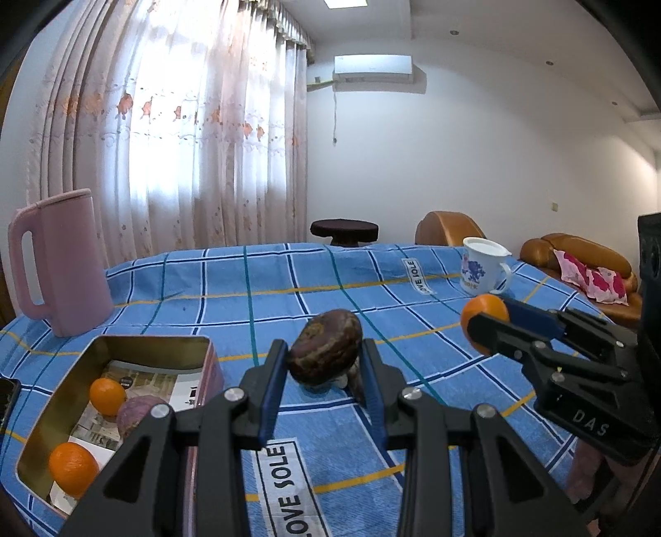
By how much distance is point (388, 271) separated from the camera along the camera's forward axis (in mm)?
458

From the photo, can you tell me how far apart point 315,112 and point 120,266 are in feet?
8.442

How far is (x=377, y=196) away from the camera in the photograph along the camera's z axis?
2408 mm

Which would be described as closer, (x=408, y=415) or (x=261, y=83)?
(x=408, y=415)

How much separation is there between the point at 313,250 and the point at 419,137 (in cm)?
232.7

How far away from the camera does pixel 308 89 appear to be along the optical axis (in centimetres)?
212.9

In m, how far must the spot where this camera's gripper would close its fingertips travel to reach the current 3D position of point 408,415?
0.067

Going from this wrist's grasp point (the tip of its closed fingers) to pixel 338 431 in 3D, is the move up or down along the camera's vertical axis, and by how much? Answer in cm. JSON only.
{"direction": "down", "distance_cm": 8.3}

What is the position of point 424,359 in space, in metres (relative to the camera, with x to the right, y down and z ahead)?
(0.113, 0.087, 0.259)

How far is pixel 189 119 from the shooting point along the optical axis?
991 mm

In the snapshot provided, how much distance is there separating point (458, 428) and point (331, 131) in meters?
2.741

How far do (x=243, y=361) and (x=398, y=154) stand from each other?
8.245 feet

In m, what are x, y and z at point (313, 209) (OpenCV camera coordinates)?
(-0.104, -0.773, 2.599)

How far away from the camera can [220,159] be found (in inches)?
48.65

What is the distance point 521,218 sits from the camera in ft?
6.626

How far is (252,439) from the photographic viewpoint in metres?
0.064

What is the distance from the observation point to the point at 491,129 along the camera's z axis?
1794mm

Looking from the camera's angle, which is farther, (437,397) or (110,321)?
(110,321)

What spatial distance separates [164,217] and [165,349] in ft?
3.617

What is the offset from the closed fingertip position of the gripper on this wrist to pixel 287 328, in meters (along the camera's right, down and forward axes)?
(-0.045, 0.024, 0.185)

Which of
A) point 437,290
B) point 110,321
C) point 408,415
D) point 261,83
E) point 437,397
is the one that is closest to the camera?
point 408,415

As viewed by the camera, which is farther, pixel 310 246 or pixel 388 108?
pixel 388 108

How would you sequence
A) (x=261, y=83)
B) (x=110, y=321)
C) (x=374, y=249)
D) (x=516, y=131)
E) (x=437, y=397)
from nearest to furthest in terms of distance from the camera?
(x=437, y=397)
(x=110, y=321)
(x=374, y=249)
(x=261, y=83)
(x=516, y=131)

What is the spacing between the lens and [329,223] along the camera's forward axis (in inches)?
87.31

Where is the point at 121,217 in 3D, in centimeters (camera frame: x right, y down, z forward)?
(-82.0, -26.7, 76.1)

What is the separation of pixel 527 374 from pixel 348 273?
14.44 inches

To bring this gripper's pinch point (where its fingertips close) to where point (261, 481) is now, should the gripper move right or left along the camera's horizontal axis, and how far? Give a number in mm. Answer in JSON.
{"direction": "left", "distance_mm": 42}
